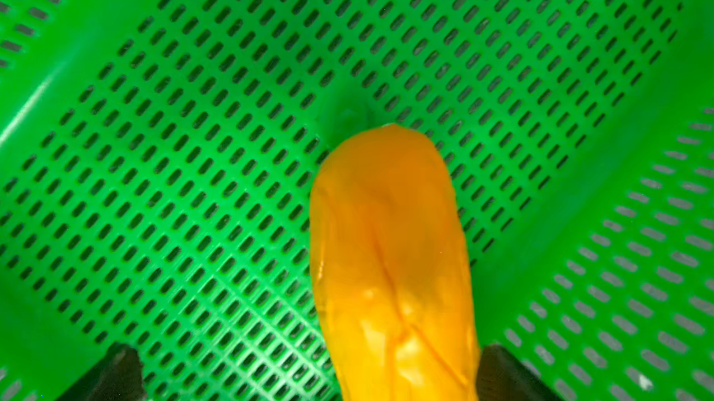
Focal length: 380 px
Query: how far left or right do the fingers have to go to be in line with the yellow mango at 389,266
1) left: 2.1 cm
2) right: 2.1 cm
Result: 2
Query: Relative to the gripper, is the green basket at 113,10 on the left?
1) Yes
2) No
Result: 1
Query: The green basket at 113,10 — how far ahead of the fingertips along the approach axis?
1) 17.2 cm
2) 8.8 cm
3) 33.5 cm
4) 65.1 cm
Result: 2
Query: gripper pushed 1 cm where it points... still short of the yellow mango at 389,266?
1) Yes
2) No
Result: 1
